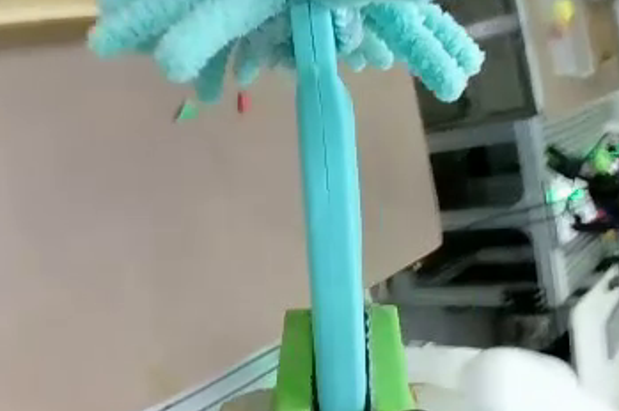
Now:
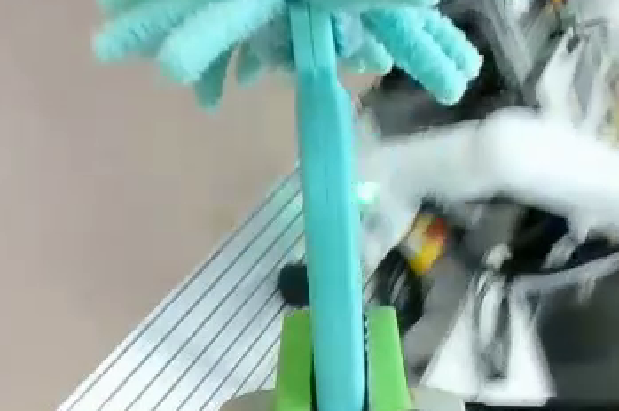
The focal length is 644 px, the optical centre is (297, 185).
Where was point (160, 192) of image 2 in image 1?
[112, 336]
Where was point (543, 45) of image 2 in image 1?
[586, 274]
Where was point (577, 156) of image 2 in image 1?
out of view
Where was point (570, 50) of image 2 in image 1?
[611, 288]
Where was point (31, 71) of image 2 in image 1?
[14, 175]
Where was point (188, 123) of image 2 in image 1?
[165, 275]
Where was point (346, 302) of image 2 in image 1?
moved
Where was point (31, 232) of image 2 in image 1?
out of view
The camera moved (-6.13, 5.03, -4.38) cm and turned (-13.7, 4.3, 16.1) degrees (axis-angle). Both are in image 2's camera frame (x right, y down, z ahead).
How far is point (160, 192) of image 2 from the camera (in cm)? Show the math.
In image 1: (112, 336)
Lens distortion: too large to triangulate
Estimated depth ≈ 68.7 cm
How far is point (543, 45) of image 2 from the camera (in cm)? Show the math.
In image 1: (586, 274)
Lens distortion: too large to triangulate
Estimated depth ≈ 228.5 cm
